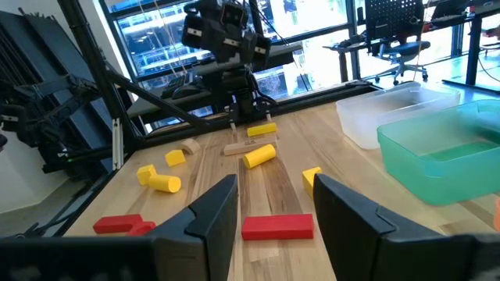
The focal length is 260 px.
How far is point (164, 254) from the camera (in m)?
0.039
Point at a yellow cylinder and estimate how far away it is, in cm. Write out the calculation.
Location: (262, 154)
Opposite edges: (245, 162), (274, 149)
Apparent size = √((274 - 245)² + (162 - 149)²) = 32 px
Physical size ≈ 6.4 cm
Depth = focal length × physical size / apparent size = 260 × 6.4 / 32 = 52.0 cm
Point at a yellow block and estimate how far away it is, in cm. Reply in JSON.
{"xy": [306, 180], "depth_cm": 37.5}
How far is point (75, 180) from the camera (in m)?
2.710
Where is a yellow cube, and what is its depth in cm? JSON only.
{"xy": [146, 171], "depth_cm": 50.5}
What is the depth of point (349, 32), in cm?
323.3
